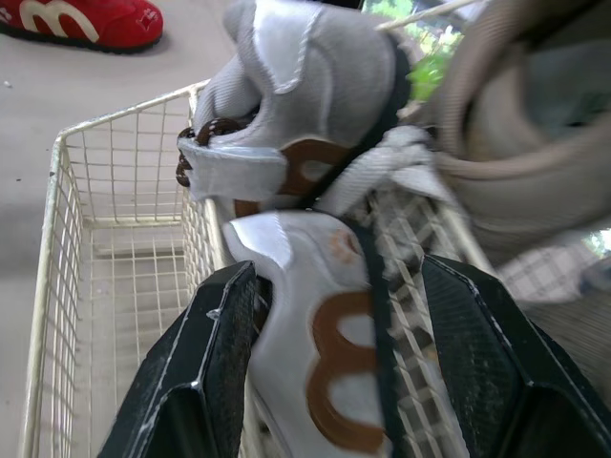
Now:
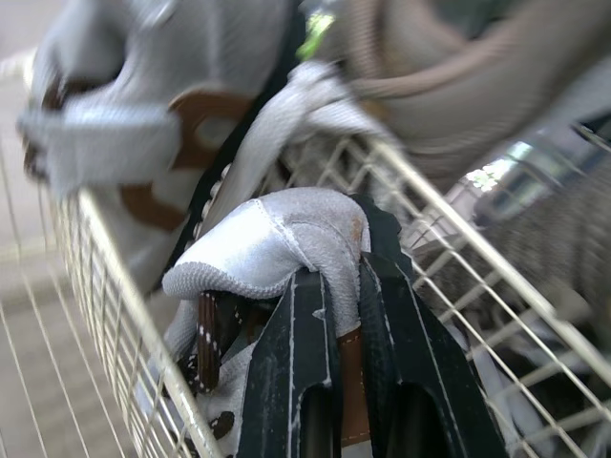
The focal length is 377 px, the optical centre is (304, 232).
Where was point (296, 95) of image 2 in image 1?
[384, 155]
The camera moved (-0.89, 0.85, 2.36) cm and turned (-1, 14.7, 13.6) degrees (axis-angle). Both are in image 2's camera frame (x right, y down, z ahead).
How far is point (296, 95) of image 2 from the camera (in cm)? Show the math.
Match in image 1: (384, 155)
Lens distortion: small
Without the rotation = (384, 155) rotated by (1, -14.7, -13.6) degrees = (266, 144)
Parallax in y = 144 − 95 = 49 px
Pixels from centre = 144 − 232 = -88 px
Depth = (focal length × move down − pixels from centre × move ahead) ÷ parallax = (377 × 0.85 − (-88) × 2.36) ÷ 49 = (320.45 − (-207.68)) ÷ 49 = 528.13 ÷ 49 = 10.8 cm
